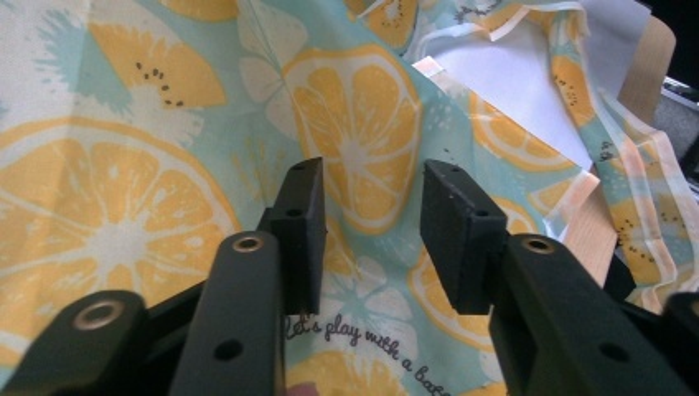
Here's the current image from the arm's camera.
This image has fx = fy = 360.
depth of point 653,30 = 268 mm.
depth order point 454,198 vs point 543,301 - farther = Point 454,198.
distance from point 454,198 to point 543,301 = 35 mm.
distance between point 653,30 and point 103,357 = 373 mm.
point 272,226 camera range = 80 mm.
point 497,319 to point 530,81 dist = 183 mm.
